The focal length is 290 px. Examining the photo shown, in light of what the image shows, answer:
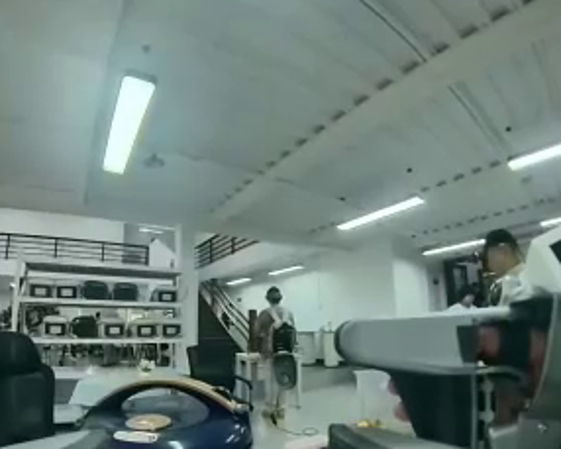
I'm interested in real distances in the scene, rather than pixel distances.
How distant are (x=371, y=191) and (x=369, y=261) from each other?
1891mm

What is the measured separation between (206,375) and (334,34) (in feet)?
9.72

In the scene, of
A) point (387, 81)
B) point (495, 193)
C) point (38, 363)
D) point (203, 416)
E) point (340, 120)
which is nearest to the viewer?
point (203, 416)

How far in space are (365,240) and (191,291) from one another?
133.01 inches

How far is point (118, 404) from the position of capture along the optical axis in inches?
13.51

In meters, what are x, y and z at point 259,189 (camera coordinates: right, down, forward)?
(-0.240, -0.424, 3.570)

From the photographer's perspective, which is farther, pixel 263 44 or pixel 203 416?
pixel 263 44

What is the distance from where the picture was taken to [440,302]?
5.77 m

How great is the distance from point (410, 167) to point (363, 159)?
0.64 meters

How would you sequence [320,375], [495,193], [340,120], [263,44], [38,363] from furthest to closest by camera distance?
1. [320,375]
2. [495,193]
3. [340,120]
4. [263,44]
5. [38,363]

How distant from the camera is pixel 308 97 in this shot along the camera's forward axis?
2384 millimetres

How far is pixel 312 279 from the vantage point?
20.058ft

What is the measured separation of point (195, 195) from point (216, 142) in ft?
3.94

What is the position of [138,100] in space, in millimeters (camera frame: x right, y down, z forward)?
(-837, -797, 1682)

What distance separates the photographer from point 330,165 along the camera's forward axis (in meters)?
3.41

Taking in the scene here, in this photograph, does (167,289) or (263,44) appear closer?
(263,44)

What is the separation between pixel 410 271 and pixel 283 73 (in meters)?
4.54

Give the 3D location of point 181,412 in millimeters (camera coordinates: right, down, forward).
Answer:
(-132, 258, 336)

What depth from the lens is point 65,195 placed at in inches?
124.17

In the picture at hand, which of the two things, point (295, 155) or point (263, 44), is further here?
point (295, 155)

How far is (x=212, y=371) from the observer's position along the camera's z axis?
2.60m

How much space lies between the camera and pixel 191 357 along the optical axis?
2.59m

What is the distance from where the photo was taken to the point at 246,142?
2888 millimetres
